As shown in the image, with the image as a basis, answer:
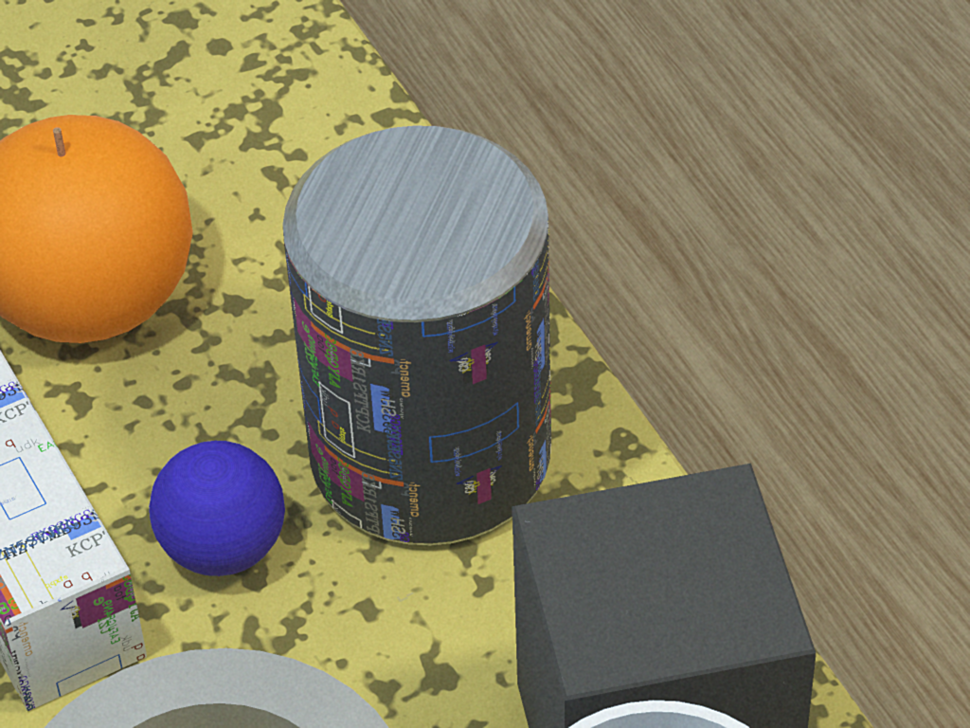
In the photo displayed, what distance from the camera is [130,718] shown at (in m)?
0.78

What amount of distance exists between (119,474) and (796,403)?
90.2 centimetres

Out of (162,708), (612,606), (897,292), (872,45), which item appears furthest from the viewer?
(872,45)

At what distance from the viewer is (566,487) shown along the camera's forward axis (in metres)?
0.86

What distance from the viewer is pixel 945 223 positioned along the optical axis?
1814 millimetres

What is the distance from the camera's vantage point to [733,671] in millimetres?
718

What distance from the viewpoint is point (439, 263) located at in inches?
30.50

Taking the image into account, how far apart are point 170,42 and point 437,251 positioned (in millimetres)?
251

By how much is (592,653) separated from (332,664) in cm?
12.6

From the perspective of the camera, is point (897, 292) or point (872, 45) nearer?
point (897, 292)

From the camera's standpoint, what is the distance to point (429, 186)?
79.4 centimetres

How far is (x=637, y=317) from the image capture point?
1.77m

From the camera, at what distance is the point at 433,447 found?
0.81m

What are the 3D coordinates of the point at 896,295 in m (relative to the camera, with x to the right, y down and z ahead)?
(0.257, -0.043, 1.776)

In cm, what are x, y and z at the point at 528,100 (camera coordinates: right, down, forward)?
(2.9, -17.6, 189.6)

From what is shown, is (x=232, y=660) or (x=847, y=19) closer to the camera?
(x=232, y=660)

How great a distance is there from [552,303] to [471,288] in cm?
14.4

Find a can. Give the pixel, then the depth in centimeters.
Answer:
(422, 331), 77.1 centimeters
